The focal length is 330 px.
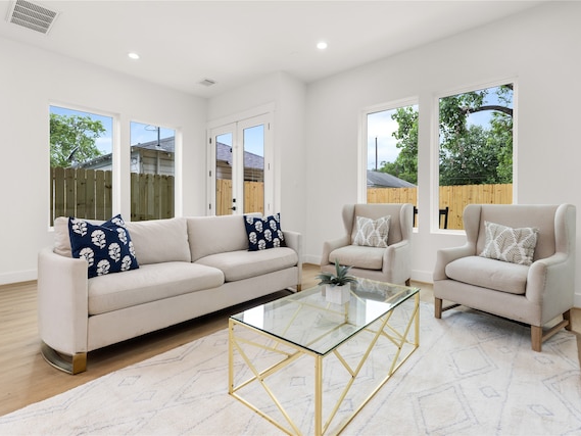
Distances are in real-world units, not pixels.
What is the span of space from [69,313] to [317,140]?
3.94m

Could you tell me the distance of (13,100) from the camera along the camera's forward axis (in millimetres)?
3843

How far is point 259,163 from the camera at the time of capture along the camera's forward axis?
16.5ft

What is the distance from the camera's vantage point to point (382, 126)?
4443 millimetres

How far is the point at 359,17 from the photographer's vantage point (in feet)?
10.9

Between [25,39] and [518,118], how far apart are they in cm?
548

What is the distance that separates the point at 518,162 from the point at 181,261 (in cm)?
339

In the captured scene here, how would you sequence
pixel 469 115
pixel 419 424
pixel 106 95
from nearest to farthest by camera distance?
1. pixel 419 424
2. pixel 469 115
3. pixel 106 95

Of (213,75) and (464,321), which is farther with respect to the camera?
(213,75)

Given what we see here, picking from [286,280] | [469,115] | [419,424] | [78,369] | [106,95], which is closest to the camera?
[419,424]

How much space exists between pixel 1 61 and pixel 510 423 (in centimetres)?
550

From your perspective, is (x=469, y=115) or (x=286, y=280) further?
(x=469, y=115)

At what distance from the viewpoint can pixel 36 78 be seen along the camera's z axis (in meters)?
4.01

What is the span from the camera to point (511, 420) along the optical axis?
55.0 inches

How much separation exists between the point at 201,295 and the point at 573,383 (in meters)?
2.27

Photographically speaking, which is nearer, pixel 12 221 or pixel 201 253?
pixel 201 253

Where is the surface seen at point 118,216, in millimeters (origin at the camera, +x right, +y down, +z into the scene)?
(-1291, -8, 2493)

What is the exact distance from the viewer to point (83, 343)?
1.82 m

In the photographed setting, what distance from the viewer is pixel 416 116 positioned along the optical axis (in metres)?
4.10

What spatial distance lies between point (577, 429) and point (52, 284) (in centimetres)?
267

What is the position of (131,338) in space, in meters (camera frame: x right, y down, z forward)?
(-1.01, 0.77, 2.11)

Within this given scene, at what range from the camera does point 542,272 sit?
6.73 feet

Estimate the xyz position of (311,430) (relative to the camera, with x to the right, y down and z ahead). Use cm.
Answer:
(9, 87, 134)
